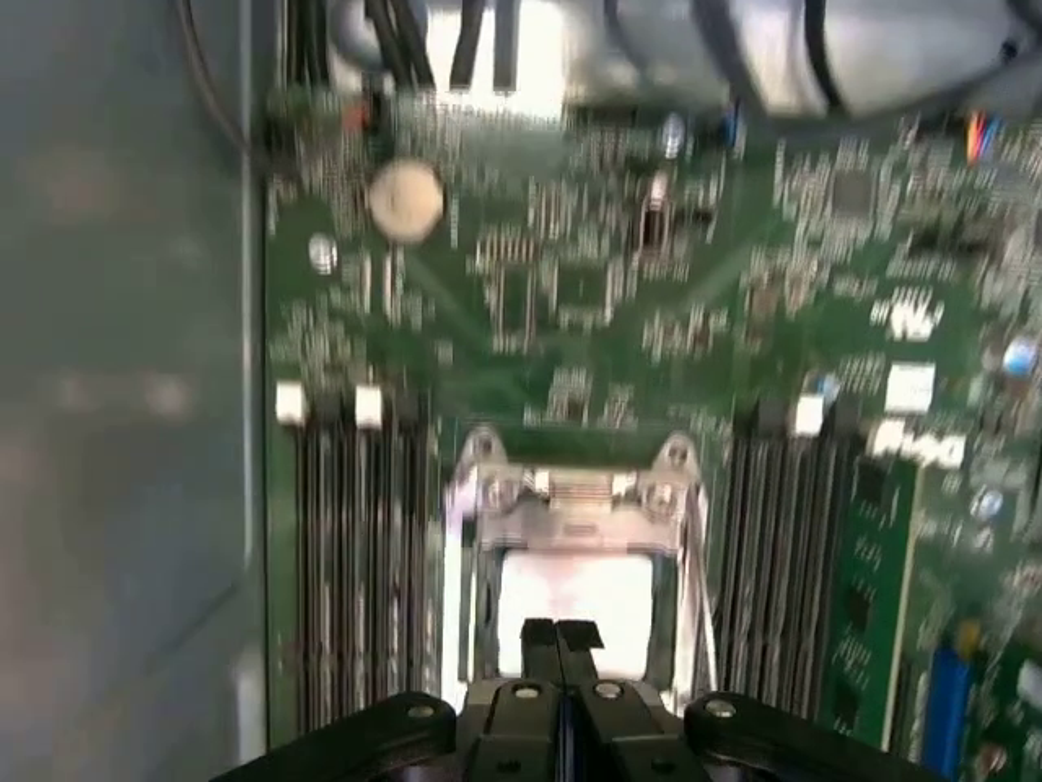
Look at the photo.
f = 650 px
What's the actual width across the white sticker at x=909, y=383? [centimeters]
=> 1.4 centimeters.
